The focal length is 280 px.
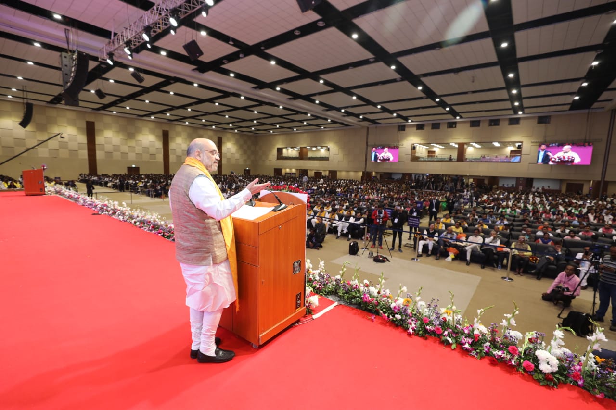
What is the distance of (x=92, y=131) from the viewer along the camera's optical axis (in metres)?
25.7

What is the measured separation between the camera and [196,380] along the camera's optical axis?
2.06 m

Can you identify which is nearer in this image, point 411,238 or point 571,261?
point 571,261

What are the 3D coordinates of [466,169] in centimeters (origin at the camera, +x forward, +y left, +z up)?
(2388, -1373, 304)

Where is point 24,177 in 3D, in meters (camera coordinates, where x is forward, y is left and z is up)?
(12.73, 13.10, 1.27)

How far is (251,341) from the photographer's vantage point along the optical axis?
93.6 inches

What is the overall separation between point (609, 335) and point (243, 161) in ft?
124

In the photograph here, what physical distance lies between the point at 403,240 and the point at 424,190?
1557 cm

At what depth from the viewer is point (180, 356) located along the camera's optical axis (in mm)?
2320

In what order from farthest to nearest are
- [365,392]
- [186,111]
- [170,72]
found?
[186,111], [170,72], [365,392]

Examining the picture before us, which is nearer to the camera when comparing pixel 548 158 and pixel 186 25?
pixel 186 25

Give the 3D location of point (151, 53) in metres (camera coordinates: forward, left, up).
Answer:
(11.47, 6.49, 6.32)

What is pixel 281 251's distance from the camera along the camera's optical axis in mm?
2434

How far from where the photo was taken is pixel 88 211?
29.7ft

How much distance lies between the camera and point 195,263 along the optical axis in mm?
2012

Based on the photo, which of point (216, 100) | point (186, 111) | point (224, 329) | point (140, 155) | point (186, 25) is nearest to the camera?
point (224, 329)

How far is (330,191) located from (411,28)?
1260 cm

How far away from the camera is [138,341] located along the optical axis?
249cm

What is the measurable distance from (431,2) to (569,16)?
161 inches

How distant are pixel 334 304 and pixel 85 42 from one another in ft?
43.0

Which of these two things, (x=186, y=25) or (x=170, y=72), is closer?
(x=186, y=25)

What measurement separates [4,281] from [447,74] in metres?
15.8

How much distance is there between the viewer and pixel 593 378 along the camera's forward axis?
207 centimetres
